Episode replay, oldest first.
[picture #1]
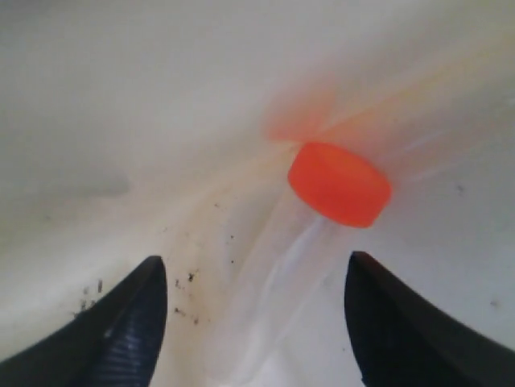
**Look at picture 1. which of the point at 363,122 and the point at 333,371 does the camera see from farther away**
point at 333,371

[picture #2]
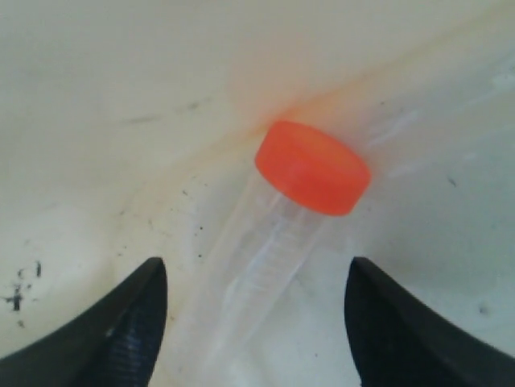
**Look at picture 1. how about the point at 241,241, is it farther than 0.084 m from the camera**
Yes.

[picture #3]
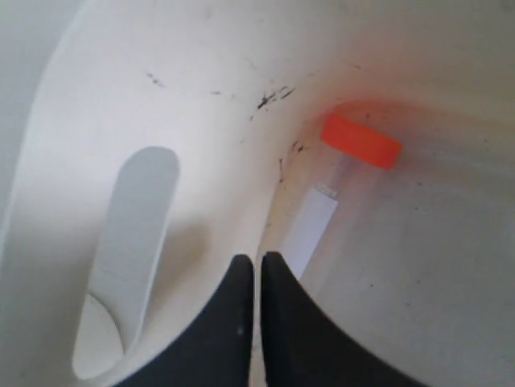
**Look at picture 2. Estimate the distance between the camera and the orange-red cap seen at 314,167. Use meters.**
0.110

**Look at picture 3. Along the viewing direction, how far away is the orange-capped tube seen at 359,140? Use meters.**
0.174

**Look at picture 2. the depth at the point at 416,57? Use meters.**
0.115

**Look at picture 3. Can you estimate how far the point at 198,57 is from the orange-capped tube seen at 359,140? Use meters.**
0.091

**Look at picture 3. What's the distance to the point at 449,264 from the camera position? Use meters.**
0.177

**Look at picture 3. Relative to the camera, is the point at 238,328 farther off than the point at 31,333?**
No.

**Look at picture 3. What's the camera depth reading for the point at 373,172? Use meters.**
0.192

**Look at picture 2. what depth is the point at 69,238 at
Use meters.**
0.129

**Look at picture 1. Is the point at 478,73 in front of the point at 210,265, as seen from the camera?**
Yes.

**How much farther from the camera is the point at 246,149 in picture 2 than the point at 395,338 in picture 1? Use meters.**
0.058

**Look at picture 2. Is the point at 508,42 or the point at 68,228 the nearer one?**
point at 508,42

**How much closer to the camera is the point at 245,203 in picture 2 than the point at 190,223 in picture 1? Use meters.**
0.030

